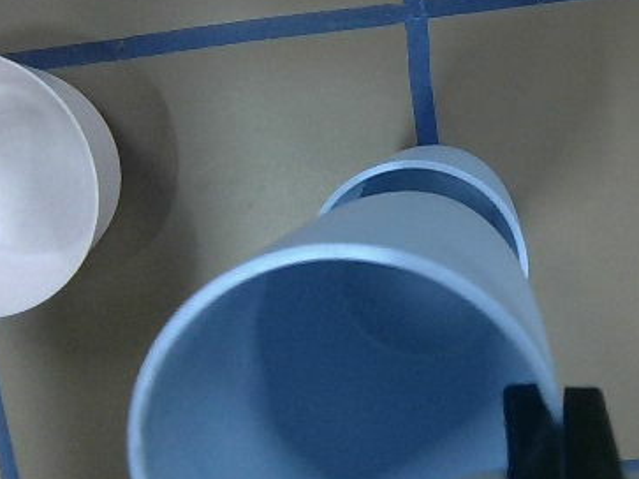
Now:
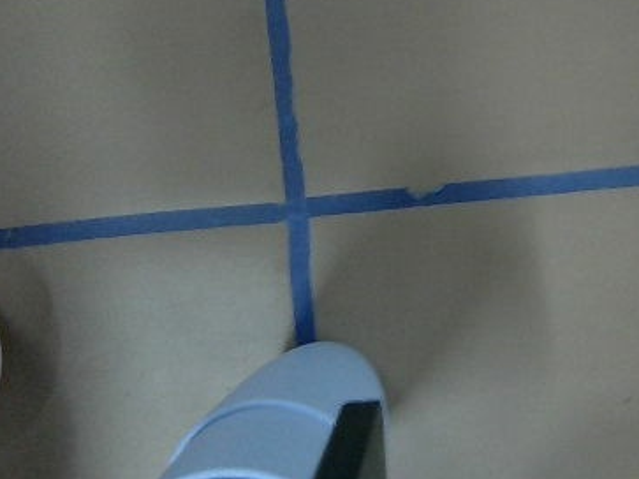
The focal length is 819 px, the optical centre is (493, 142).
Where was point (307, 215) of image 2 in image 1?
[425, 16]
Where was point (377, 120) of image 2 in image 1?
out of view
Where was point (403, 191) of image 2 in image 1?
out of view
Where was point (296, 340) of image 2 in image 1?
[416, 143]
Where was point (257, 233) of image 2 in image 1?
[374, 36]
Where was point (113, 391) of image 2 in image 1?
[233, 204]
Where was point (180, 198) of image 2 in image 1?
[294, 1]
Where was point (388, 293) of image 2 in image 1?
[509, 96]
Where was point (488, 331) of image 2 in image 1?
[613, 134]
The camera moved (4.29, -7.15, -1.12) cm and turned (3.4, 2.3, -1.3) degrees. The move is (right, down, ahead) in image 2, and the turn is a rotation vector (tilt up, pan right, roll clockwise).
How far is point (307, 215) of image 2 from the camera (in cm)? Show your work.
In image 1: (425, 16)
Lens distortion: small
With the camera's turn undone = (425, 16) rotated by (-3.4, -2.3, 1.3) degrees = (395, 63)
Shift in y = 63 - 215 = -152 px
Pixels from centre = 63 - 142 = -79 px
Depth = (focal length * move down - pixels from centre * move ahead) / shift = (819 * (-7.15) - (-79) * (-1.12)) / (-152) = (-5855.85 - 88.48) / (-152) = -5944.33 / (-152) = 39.1 cm
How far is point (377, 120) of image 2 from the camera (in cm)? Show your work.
In image 1: out of view, so can't triangulate
Estimated depth ~ 38.8 cm
